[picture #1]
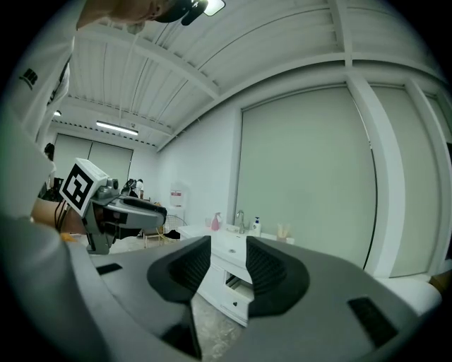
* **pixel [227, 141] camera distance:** 5 feet
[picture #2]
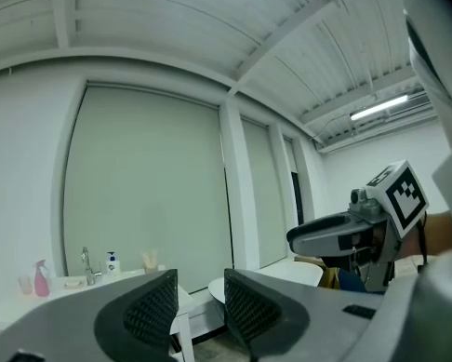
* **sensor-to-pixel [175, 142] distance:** 4 feet
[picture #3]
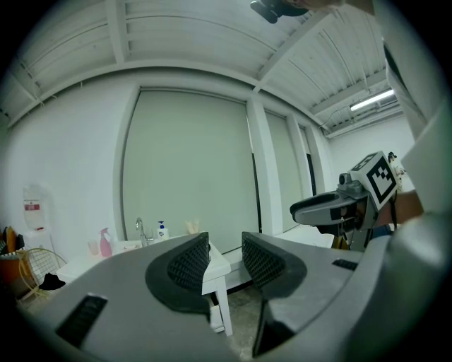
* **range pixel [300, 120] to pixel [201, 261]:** 10 feet
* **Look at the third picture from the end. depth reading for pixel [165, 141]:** 10 feet
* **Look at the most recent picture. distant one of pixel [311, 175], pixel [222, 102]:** pixel [311, 175]
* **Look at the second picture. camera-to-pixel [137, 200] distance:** 3 feet
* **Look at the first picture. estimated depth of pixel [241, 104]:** 5 feet
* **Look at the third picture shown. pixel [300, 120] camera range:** 7 feet
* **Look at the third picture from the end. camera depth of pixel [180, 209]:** 6 feet
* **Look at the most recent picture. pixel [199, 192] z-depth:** 4 feet
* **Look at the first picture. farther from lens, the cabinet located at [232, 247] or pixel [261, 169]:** pixel [261, 169]
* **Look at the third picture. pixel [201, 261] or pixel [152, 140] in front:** pixel [201, 261]
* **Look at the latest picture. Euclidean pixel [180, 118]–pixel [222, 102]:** 2 feet
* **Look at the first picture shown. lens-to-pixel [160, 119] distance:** 7 feet
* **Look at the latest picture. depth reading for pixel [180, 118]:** 4 feet
